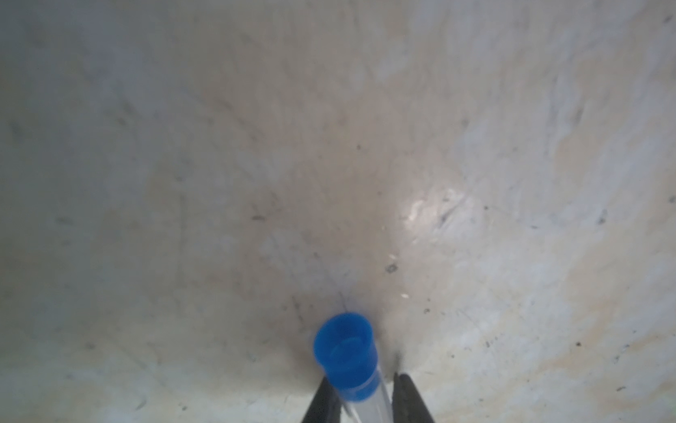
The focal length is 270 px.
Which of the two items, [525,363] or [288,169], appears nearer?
[288,169]

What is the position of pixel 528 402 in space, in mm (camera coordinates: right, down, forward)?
(84, 78, 109)

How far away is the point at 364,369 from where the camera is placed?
0.069 meters

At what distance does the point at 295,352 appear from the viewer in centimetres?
7.9

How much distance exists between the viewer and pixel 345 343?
7.3cm

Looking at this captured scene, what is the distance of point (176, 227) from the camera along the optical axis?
2.30 inches

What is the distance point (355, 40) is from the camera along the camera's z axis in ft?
0.152

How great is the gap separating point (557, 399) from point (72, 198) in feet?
0.584

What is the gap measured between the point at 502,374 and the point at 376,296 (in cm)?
6.8

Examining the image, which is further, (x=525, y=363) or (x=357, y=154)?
(x=525, y=363)

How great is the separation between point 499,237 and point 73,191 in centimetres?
9.1

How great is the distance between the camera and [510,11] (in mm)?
46

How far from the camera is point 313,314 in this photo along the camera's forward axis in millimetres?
73

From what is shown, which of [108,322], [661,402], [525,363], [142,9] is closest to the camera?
[142,9]

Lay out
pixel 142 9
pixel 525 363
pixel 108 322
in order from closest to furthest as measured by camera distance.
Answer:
pixel 142 9
pixel 108 322
pixel 525 363

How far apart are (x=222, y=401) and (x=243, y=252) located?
55 mm

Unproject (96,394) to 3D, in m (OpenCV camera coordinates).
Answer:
(-0.067, 0.048, 0.078)

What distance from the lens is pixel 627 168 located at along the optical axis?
6.1 centimetres

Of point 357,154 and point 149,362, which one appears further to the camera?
point 149,362

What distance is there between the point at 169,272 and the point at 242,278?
15 mm

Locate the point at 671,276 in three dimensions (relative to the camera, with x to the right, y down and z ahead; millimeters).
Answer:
(111, 20, 81)

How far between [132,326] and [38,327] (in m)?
0.018

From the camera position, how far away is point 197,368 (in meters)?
0.078
